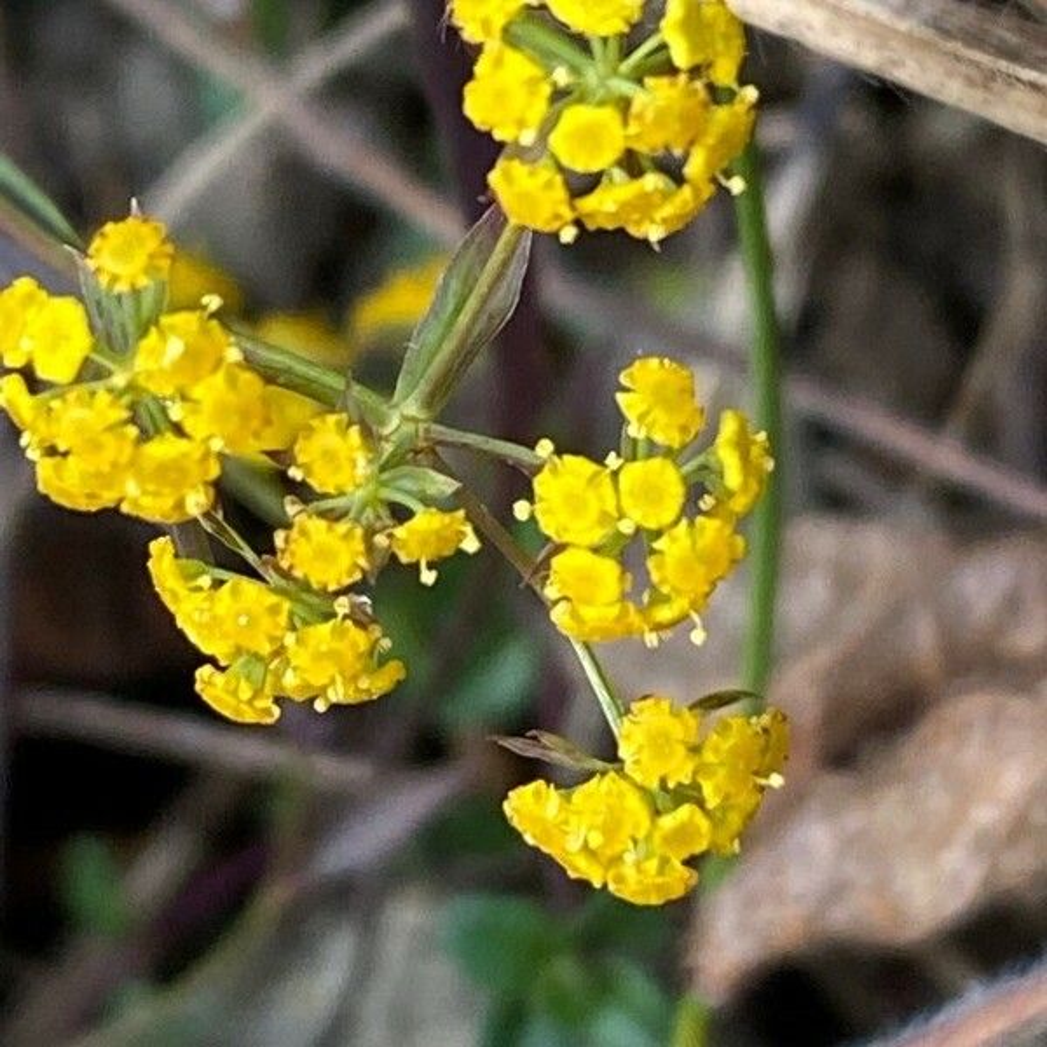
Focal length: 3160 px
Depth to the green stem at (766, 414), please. The green stem at (766, 414) sits about 11.1 cm away.
